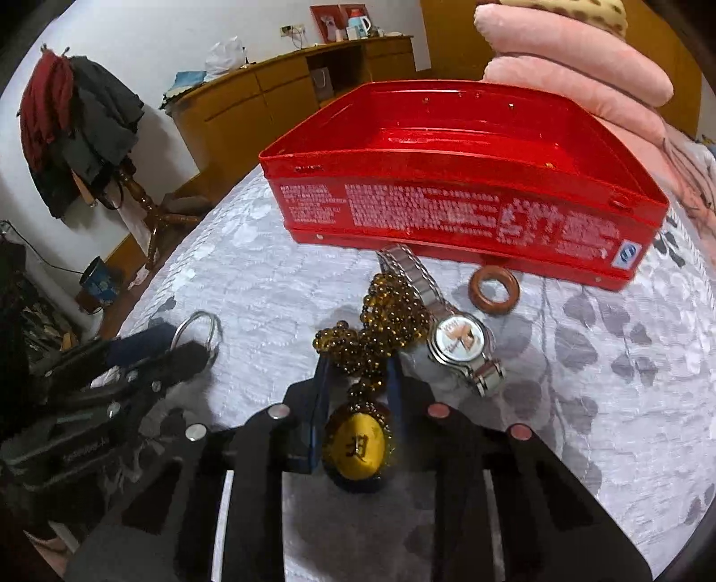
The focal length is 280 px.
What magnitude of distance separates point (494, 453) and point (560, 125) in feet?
1.096

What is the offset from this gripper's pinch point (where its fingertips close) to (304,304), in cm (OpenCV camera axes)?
(-3.2, -3.1, 2.7)

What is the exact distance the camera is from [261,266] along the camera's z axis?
0.604ft

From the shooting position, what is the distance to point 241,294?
0.561 ft

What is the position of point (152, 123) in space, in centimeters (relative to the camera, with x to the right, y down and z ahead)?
(-125.2, -103.0, 106.1)

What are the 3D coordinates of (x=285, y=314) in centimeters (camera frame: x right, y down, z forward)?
(-4.2, 1.2, 15.4)

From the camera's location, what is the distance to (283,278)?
0.566ft

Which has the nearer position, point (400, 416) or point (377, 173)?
point (400, 416)

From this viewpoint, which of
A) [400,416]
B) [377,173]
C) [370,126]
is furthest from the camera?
[370,126]

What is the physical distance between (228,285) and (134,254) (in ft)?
5.181

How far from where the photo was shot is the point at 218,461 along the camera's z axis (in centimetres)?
6.1

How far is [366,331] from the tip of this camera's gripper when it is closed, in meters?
0.019

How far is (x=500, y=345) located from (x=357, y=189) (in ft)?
0.350

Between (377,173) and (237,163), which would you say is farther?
(237,163)

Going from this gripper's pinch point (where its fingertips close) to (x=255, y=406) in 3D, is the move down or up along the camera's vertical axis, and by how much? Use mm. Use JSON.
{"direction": "down", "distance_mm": 19}

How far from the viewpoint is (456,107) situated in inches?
9.83

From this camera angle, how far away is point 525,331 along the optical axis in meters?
0.119

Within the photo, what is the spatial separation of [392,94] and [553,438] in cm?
34.9

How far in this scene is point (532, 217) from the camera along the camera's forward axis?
0.110 meters

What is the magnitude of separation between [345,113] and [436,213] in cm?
17.7

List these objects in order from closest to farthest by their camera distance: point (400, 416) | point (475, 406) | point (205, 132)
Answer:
point (400, 416) < point (475, 406) < point (205, 132)

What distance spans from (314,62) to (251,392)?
2019 millimetres

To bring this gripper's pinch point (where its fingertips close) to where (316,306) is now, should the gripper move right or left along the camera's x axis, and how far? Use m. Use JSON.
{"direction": "left", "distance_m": 0.025}

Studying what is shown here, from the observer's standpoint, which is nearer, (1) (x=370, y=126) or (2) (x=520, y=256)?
(2) (x=520, y=256)

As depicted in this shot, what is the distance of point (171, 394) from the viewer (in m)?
0.132

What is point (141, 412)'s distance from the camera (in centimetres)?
8.4

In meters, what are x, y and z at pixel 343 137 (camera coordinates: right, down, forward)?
(-0.015, -0.150, 0.234)
